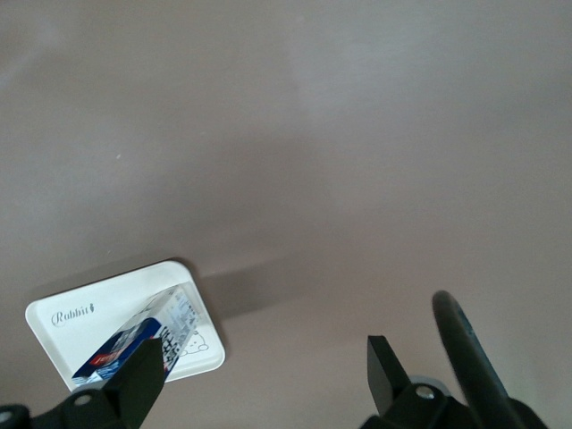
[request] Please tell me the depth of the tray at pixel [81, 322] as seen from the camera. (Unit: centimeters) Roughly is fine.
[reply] Depth: 59 centimeters.
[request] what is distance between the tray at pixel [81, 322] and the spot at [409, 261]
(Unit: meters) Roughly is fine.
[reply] Estimated: 0.56 meters.
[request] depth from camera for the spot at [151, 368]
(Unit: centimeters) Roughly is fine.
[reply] It's roughly 14 centimeters from the lens.
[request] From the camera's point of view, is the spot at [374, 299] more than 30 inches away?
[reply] No.
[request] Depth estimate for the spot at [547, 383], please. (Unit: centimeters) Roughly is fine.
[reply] 62 centimeters or so.
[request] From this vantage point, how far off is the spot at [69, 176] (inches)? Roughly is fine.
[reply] Approximately 21 inches.
